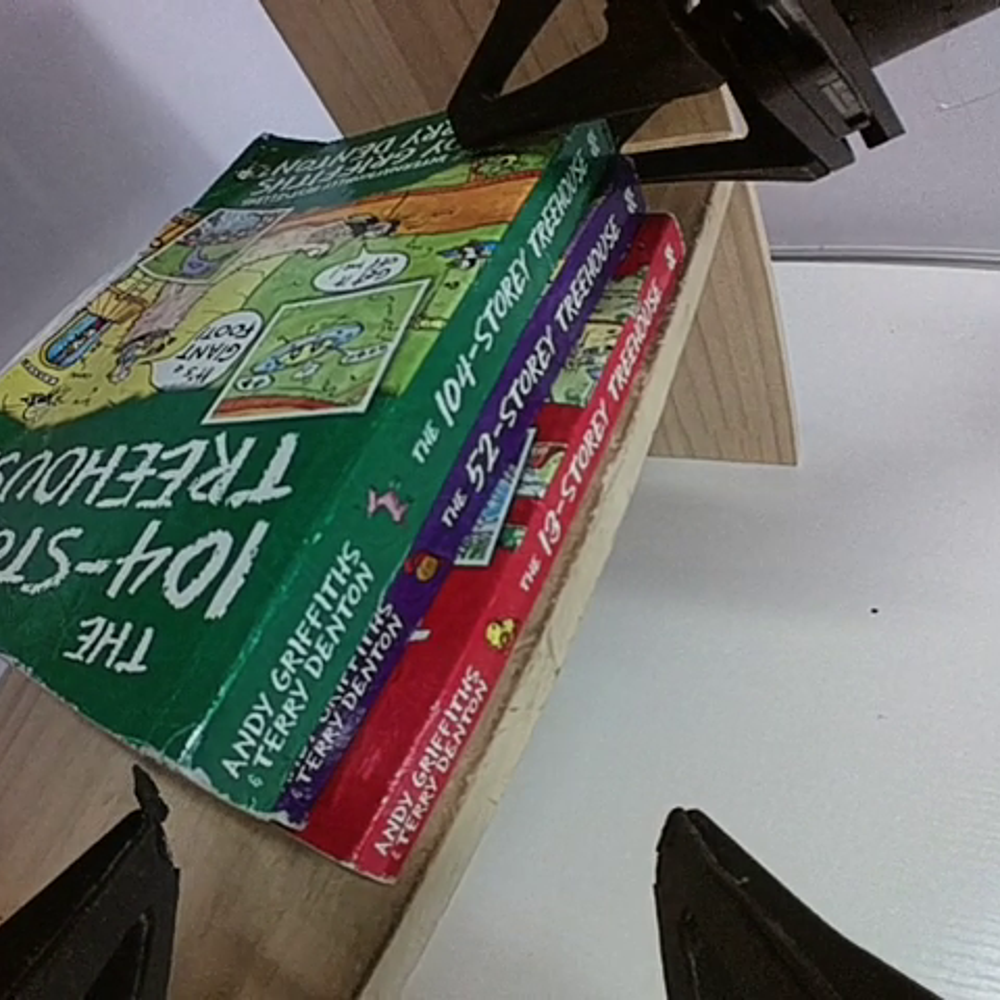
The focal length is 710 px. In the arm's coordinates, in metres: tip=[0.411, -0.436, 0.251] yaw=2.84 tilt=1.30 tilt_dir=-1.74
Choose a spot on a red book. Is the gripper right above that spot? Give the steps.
Red book: pixel (369, 813)
Where the gripper would land: (664, 989)
Gap right in the picture ≈ -0.016 m
Gap up in the picture ≈ 0.013 m
Picture right, in the arm's axes = (cos(yaw), sin(yaw)) = (cos(2.84), sin(2.84)) = (-0.955, 0.297)
Picture up, in the arm's axes = (-sin(yaw), cos(yaw)) = (-0.297, -0.955)
Move = gap right × picture right + gap up × picture up = -0.016 × (-0.955, 0.297) + 0.013 × (-0.297, -0.955) = (0.011, -0.017) m
Goal = tip + move = (0.411, -0.436) + (0.011, -0.017) = (0.422, -0.453) m
Distance to move = √(0.011² + (-0.017)²) = 0.02025 m
Lined up (within 0.02 m)? 0.02025 ≥ 0.02, so no
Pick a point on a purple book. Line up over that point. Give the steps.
Purple book: pixel (494, 446)
Where the gripper would land: (664, 989)
Gap right in the picture ≈ 0.018 m (measured in the arm's xy plane; from this camera angle, the point appears left of the landing spot)
Gap up in the picture ≈ 0.079 m
Picture right, in the arm's axes = (cos(yaw), sin(yaw)) = (cos(2.84), sin(2.84)) = (-0.955, 0.297)
Picture up, in the arm's axes = (-sin(yaw), cos(yaw)) = (-0.297, -0.955)
Move = gap right × picture right + gap up × picture up = 0.018 × (-0.955, 0.297) + 0.079 × (-0.297, -0.955) = (-0.041, -0.070) m
Goal = tip + move = (0.411, -0.436) + (-0.041, -0.070) = (0.370, -0.506) m
Distance to move = √((-0.041)² + (-0.070)²) = 0.081 m
Already lined up (within 0.02 m)? 0.081 ≥ 0.02, so no
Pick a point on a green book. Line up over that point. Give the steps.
Green book: pixel (176, 509)
Where the gripper would land: (664, 989)
Gap right in the picture ≈ -0.029 m
Gap up in the picture ≈ 0.051 m
Picture right, in the arm's axes = (cos(yaw), sin(yaw)) = (cos(2.84), sin(2.84)) = (-0.955, 0.297)
Picture up, in the arm's axes = (-sin(yaw), cos(yaw)) = (-0.297, -0.955)
Move = gap right × picture right + gap up × picture up = -0.029 × (-0.955, 0.297) + 0.051 × (-0.297, -0.955) = (0.013, -0.057) m
Goal = tip + move = (0.411, -0.436) + (0.013, -0.057) = (0.424, -0.493) m
Distance to move = √(0.013² + (-0.057)²) = 0.058 m
Already lined up (within 0.02 m)? 0.058 ≥ 0.02, so no
